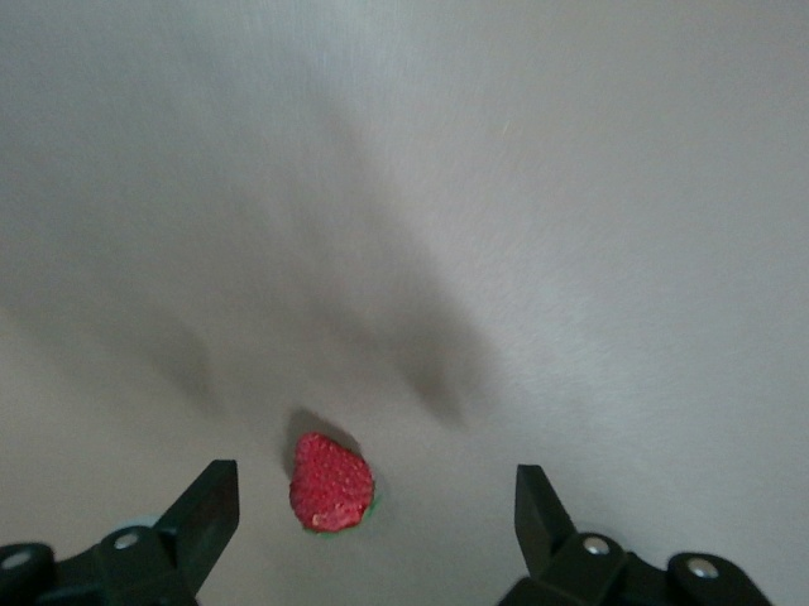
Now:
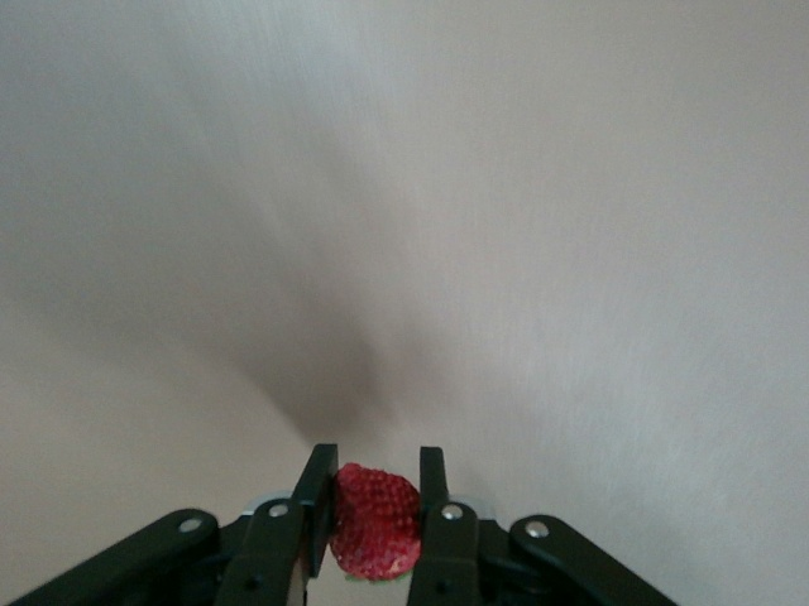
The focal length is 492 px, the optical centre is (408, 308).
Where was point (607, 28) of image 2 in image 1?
out of view
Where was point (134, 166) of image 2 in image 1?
[144, 48]
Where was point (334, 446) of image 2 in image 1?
on the gripper
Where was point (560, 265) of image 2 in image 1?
[592, 197]
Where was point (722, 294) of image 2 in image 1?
[754, 242]
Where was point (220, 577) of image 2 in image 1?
on the gripper
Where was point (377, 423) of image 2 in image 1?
[386, 352]
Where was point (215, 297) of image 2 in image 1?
[223, 202]
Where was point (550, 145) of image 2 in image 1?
[594, 67]
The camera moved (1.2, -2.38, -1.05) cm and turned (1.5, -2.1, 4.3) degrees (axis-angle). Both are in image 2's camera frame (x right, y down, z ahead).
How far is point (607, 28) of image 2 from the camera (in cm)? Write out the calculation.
Match in image 1: out of view, so can't triangulate
Estimated depth ≈ 17.0 cm
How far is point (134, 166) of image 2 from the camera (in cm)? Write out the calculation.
Match in image 1: (144, 48)
Lens distortion: small
Without the rotation = (144, 48) rotated by (-1.5, 2.1, -4.3) degrees = (152, 88)
Parallax in y = 88 - 166 = -78 px
Pixels from centre = 88 - 308 = -220 px
Depth = (focal length * move down - pixels from centre * move ahead) / parallax = (492 * (-2.38) - (-220) * (-1.05)) / (-78) = (-1170.96 - 231) / (-78) = -1401.96 / (-78) = 18.0 cm
